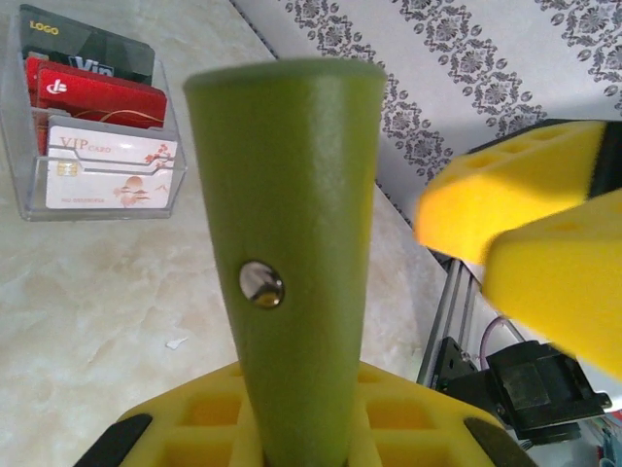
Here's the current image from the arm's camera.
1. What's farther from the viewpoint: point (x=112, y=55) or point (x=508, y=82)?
point (x=508, y=82)
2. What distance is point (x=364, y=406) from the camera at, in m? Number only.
0.068
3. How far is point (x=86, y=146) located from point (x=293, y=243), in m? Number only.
0.262
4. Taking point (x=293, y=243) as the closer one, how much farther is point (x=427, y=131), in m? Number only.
0.587
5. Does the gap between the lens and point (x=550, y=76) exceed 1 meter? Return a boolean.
False
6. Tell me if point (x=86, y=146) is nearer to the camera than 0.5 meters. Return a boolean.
True
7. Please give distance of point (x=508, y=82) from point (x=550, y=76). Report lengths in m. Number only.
0.051
